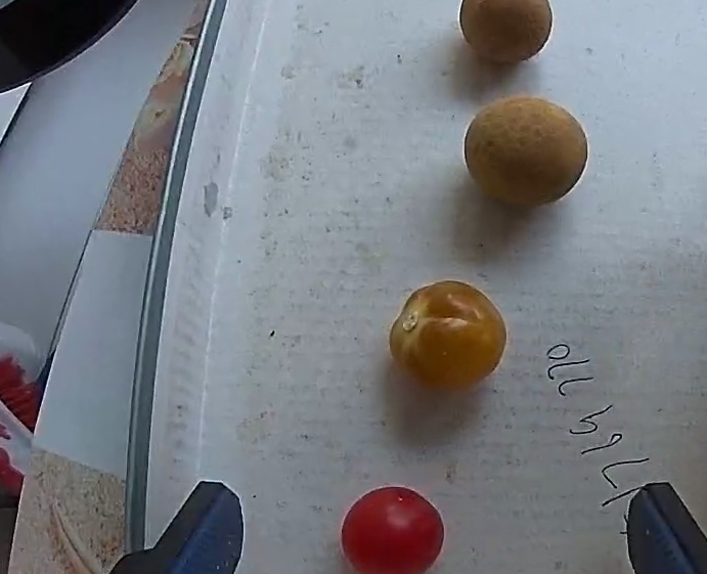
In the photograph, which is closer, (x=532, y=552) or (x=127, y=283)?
(x=532, y=552)

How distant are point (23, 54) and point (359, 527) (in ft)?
2.130

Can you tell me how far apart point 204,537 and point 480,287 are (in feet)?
0.270

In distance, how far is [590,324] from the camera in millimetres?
137

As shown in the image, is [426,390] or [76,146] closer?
[426,390]

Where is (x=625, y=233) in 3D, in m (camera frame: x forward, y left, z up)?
(0.143, -0.066, 0.014)

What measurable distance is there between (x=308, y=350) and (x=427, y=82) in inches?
3.04

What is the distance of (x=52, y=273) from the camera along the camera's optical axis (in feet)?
2.563

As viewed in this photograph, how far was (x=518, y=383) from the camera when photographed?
0.135 meters

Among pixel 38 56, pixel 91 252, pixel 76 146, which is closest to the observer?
pixel 91 252

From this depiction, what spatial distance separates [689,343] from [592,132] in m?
0.060

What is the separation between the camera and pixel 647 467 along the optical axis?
12.6 centimetres

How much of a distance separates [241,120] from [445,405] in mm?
93

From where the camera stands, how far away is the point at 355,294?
0.146 metres

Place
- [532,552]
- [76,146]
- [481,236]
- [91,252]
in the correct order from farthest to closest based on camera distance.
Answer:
1. [76,146]
2. [91,252]
3. [481,236]
4. [532,552]

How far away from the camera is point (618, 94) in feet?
0.510

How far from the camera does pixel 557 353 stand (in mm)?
136

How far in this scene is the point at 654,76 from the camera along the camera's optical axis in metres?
0.156

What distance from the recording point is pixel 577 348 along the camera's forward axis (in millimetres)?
136

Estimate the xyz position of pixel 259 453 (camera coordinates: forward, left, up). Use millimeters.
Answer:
(139, 22, -37)

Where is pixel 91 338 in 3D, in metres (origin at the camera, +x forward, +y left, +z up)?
(0.158, 0.070, -0.013)

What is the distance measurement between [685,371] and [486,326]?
0.053 meters

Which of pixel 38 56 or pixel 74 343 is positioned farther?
pixel 38 56
